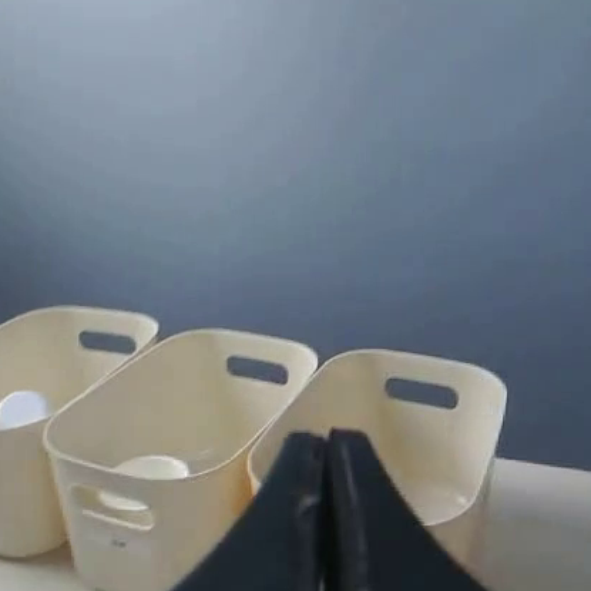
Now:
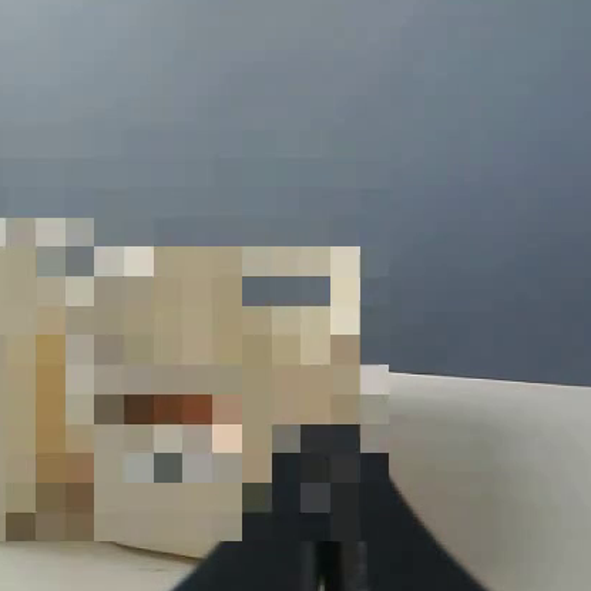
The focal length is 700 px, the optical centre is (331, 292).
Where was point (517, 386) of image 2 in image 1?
out of view
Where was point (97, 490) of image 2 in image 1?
out of view
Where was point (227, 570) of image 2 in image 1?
on the gripper
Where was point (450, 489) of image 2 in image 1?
out of view
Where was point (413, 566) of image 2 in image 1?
on the gripper
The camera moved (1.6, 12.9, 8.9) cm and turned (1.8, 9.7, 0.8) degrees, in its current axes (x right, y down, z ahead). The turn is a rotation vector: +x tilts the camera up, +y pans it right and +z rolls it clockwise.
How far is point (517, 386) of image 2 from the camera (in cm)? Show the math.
Same point in image 1: out of view, so can't triangulate
Estimated depth ≈ 67.5 cm
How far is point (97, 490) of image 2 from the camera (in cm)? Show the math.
Same point in image 1: out of view, so can't triangulate
Estimated depth ≈ 43.6 cm
